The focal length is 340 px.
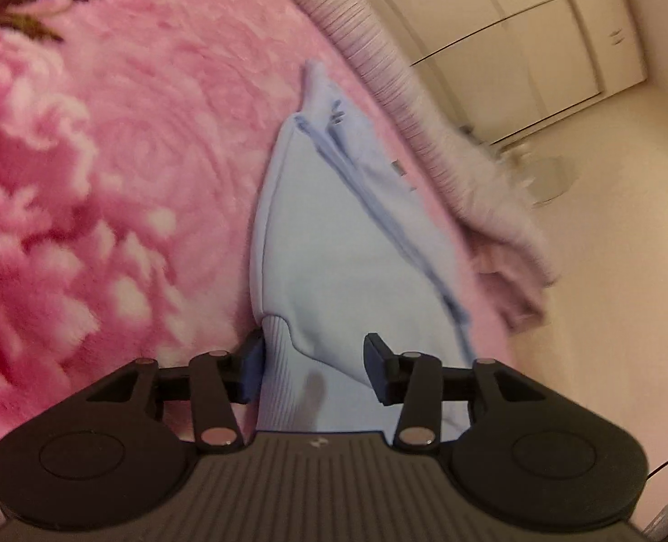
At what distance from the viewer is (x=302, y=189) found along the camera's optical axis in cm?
23.7

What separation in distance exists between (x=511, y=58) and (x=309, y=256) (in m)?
2.376

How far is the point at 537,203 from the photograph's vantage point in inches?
70.96

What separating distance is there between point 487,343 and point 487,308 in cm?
22.2

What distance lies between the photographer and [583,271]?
1.385 metres

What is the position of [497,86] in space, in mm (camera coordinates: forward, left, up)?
(1874, -1142, 1253)

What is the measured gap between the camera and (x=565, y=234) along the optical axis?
5.093 ft

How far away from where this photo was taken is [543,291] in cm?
115.8

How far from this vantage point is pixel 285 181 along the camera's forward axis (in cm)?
22.1

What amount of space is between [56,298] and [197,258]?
7.0 cm

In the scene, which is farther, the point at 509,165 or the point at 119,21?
the point at 509,165

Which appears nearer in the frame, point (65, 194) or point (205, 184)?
point (65, 194)

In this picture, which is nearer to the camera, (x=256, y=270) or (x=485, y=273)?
(x=256, y=270)

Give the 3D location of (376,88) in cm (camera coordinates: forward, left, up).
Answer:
(71.9, -10.5, 43.3)

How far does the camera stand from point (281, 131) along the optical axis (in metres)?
0.246

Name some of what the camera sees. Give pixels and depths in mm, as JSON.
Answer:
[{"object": "fluffy pink floral blanket", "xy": [97, 172], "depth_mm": 106}, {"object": "bed", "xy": [369, 59], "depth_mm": 668}, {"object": "pale blue knitted garment", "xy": [324, 251], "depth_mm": 226}]

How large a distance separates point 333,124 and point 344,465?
33.7 centimetres

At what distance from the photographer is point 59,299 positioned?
0.081 m
